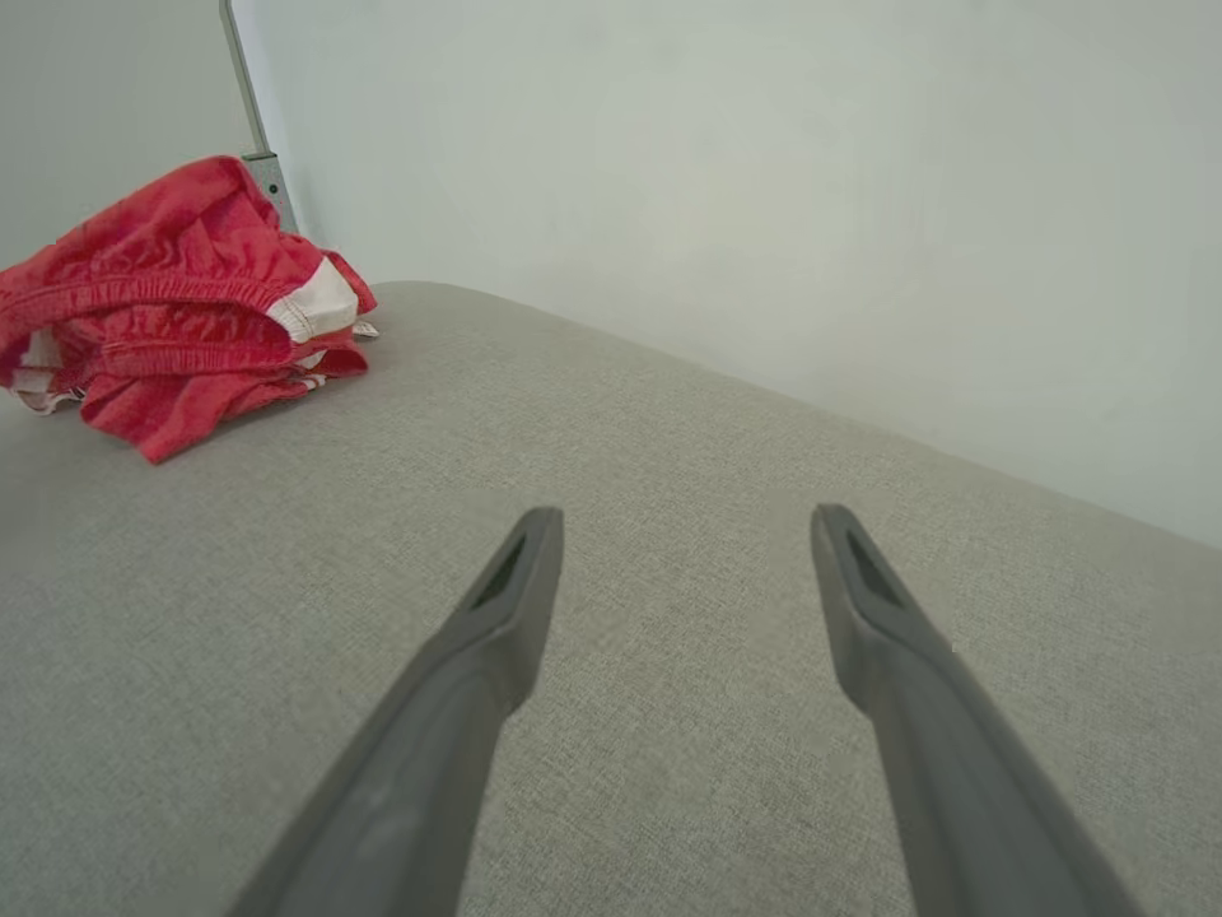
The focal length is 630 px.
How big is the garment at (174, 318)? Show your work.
Actual size ≈ 19.8 cm
Edge pixels: (16, 397), (317, 247)
Size in pixels = √((317 - 16)² + (397 - 247)²) = 336 px
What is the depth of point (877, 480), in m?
0.33
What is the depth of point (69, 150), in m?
0.69
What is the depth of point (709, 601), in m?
0.25
